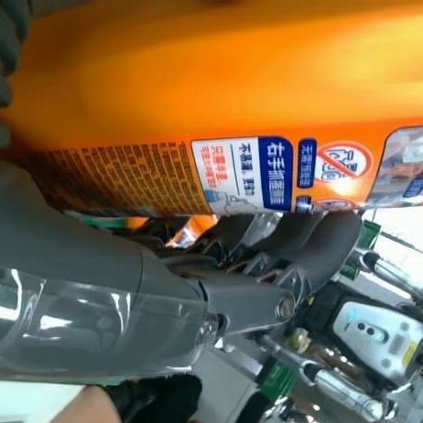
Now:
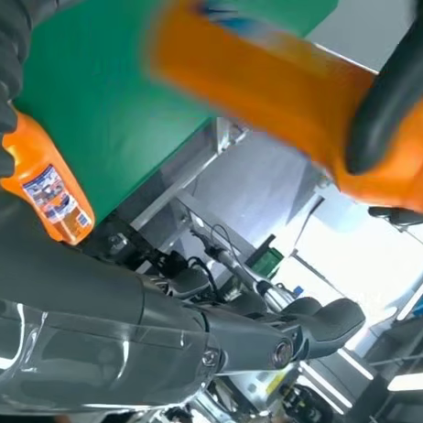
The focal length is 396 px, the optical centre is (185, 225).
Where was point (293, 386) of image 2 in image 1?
out of view
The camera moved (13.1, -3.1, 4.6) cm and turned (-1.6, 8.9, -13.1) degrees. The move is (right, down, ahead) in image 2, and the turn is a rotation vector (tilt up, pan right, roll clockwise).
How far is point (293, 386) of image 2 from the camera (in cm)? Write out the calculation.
In image 1: out of view, so can't triangulate
Depth ≈ 169.7 cm
